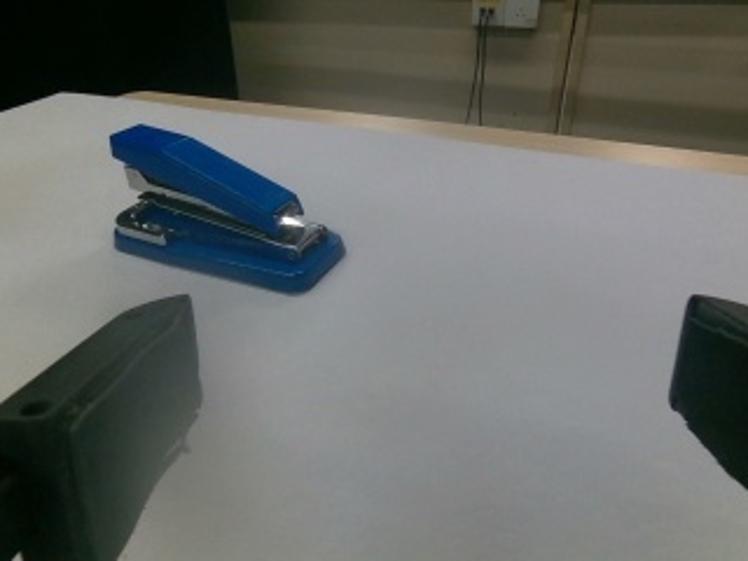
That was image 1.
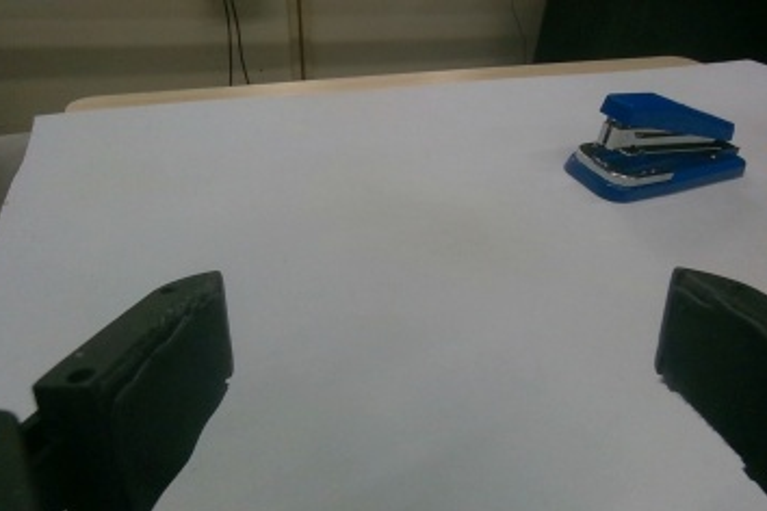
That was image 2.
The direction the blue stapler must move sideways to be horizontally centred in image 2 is left.
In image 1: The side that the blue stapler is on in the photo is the left.
